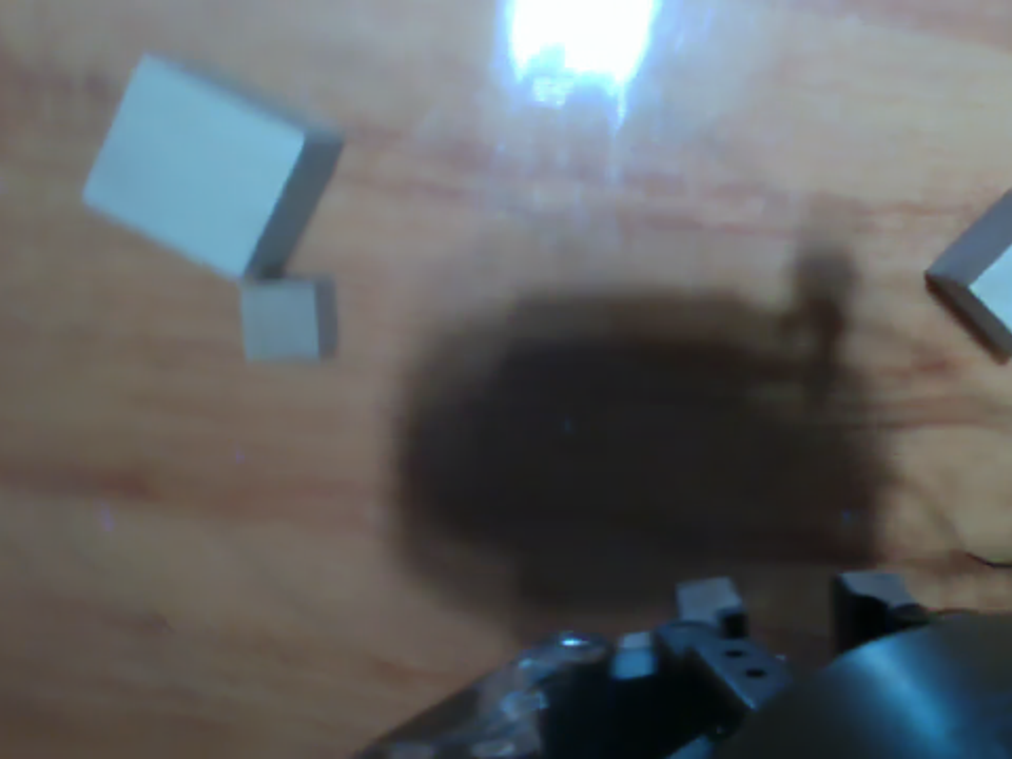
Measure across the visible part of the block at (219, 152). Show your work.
Actual size ≈ 6.0 cm
Opposite edges: (176, 249), (246, 93)
Apparent size = √((246 - 176)² + (249 - 93)²) = 171 px
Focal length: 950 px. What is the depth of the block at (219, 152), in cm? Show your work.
Depth = focal length × actual size / apparent size = 950 × 6.0 / 171 = 33.3 cm
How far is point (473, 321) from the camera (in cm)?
41.0
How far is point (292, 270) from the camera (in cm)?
40.1
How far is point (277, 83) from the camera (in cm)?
38.3
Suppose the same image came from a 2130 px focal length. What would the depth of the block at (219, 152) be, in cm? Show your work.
Depth = focal length × actual size / apparent size = 2130 × 6.0 / 171 = 74.7 cm
